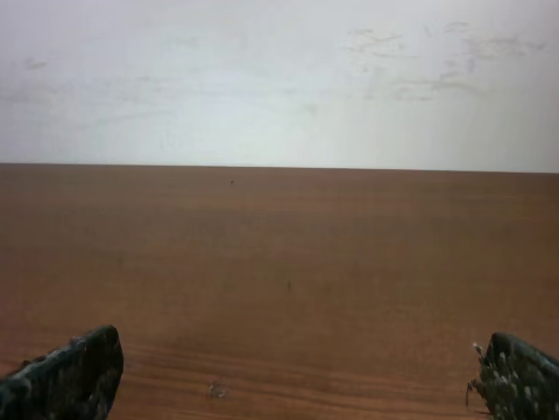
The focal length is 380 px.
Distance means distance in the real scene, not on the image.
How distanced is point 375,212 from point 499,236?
0.489ft

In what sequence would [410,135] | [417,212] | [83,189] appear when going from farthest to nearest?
[83,189]
[410,135]
[417,212]

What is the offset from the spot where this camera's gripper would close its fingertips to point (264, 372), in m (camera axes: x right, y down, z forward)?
(-0.018, 0.091, 0.198)

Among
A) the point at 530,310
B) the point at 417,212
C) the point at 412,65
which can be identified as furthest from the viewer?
the point at 412,65

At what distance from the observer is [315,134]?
60.8 cm

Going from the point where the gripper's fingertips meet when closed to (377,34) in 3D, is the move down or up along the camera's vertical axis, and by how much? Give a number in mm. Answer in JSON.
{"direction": "up", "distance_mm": 281}

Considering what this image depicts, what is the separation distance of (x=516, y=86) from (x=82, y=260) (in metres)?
0.61

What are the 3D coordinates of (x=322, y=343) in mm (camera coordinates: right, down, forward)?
(36, 111, 312)

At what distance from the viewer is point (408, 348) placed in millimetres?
299

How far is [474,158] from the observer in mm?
574

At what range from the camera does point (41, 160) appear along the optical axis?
736mm

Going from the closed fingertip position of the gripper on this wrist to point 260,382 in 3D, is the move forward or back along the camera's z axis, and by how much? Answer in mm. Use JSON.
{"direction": "forward", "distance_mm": 191}

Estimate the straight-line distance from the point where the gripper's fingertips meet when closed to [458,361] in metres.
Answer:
0.25

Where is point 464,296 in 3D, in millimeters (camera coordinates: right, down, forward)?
(174, 82, 343)

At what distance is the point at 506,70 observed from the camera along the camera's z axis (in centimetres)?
50.6

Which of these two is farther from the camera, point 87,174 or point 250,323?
point 87,174

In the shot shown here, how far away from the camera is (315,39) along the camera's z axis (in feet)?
1.77

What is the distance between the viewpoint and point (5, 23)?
62.0 centimetres

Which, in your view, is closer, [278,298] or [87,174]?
[278,298]

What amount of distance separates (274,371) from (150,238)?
25.6 cm

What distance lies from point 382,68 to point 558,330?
1.307 ft

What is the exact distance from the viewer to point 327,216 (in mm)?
491

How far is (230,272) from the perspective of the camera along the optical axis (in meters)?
0.41

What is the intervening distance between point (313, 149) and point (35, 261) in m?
0.41

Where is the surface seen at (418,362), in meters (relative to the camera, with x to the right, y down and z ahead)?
(0.109, 0.119, 0.287)

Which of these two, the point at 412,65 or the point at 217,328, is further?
the point at 412,65

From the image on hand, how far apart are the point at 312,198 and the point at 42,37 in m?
0.50
